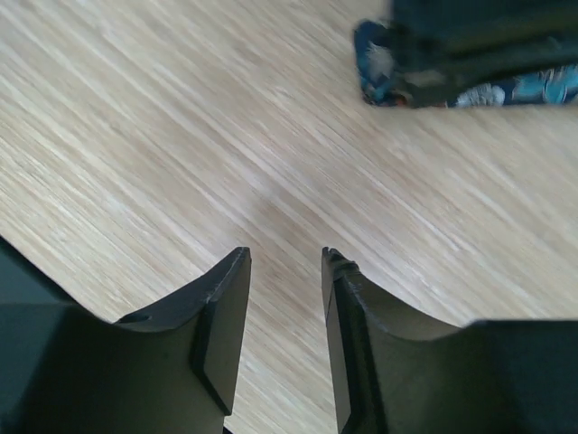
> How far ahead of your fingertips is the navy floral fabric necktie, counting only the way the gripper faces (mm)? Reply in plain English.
94 millimeters from the fingertips.
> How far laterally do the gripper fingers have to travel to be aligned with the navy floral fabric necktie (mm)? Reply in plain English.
Just about 143 millimeters to the right.
